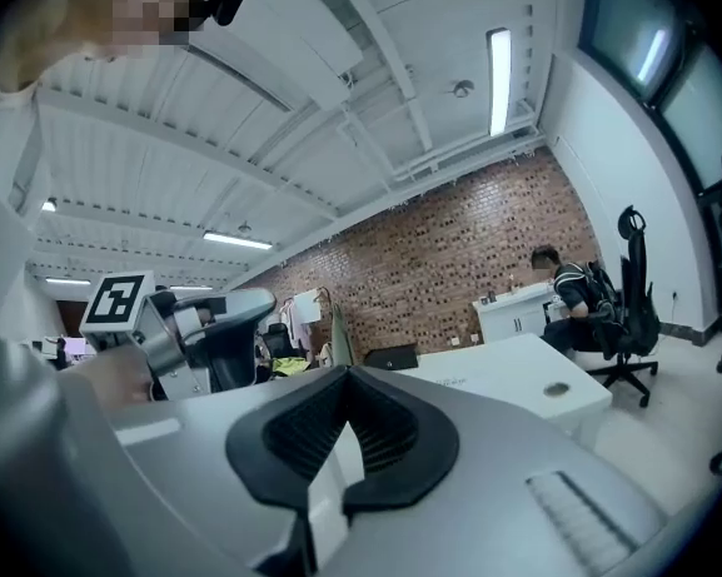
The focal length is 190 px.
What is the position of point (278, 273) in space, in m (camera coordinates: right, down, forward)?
(-1.777, -0.312, 3.831)

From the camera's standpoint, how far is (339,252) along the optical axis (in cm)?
307.7

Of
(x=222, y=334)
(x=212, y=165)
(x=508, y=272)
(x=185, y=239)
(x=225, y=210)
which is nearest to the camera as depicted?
(x=222, y=334)

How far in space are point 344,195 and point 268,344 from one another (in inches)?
104.04

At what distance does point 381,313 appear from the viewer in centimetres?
272.7

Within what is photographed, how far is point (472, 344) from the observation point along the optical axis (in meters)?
2.15

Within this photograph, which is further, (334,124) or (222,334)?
(334,124)

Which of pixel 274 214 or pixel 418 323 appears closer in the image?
pixel 418 323

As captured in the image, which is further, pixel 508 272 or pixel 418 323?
pixel 418 323

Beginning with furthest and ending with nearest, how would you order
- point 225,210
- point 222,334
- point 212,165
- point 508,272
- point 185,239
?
point 185,239 → point 225,210 → point 508,272 → point 212,165 → point 222,334

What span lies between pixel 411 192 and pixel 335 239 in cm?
142.9

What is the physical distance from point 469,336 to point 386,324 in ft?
3.67

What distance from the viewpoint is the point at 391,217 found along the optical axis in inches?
104.07

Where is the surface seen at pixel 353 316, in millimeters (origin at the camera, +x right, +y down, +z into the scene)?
(-116, 432, 2945)

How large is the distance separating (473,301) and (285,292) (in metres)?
3.30

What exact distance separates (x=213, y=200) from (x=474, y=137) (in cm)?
344.1

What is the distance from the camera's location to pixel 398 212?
2589 mm

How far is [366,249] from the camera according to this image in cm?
284.2

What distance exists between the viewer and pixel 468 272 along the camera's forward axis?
7.116 feet

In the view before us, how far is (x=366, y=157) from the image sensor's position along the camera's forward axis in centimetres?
167.8

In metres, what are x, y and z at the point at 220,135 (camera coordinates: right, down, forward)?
(-1.315, -1.438, 1.186)

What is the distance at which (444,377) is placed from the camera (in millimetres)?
587

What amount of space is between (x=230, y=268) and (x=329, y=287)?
306.5cm
